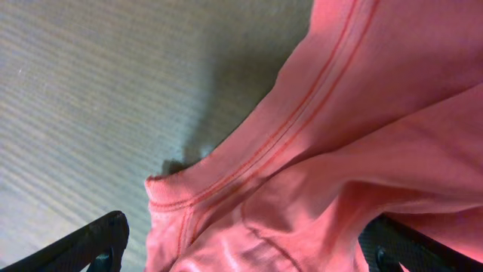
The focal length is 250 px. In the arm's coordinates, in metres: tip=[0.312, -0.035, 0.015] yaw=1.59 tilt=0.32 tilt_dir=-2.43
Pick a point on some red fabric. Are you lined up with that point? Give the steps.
Red fabric: at (356, 146)
Where the gripper would land: (248, 203)
Error right in the picture ≈ 0.044 m
Error up in the picture ≈ 0.028 m
Picture right, in the arm's axes = (cos(yaw), sin(yaw)) = (cos(1.59), sin(1.59)) = (-0.019, 1.000)
Picture up, in the arm's axes = (-sin(yaw), cos(yaw)) = (-1.000, -0.019)
Move = error right × picture right + error up × picture up = 0.044 × (-0.019, 1.000) + 0.028 × (-1.000, -0.019) = (-0.029, 0.043) m
Target = tip + move = (0.312, -0.035) + (-0.029, 0.043) = (0.283, 0.008) m
Distance to move = √((-0.029)² + 0.043²) = 0.052 m
Lined up (within 0.02 m)? 0.052 ≥ 0.02, so no
